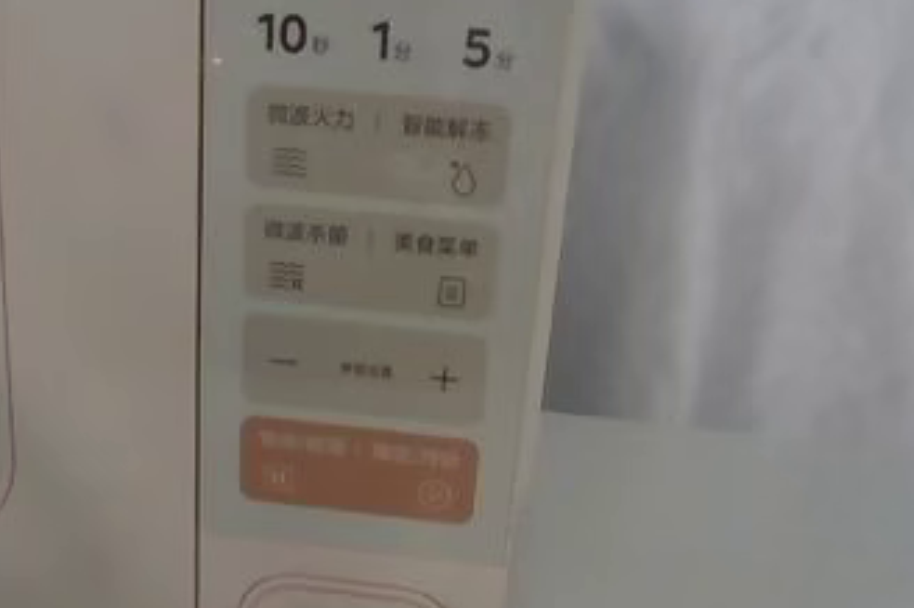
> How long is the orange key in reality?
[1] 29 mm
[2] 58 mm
2
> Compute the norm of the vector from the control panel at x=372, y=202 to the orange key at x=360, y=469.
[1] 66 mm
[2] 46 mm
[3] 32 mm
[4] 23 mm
1
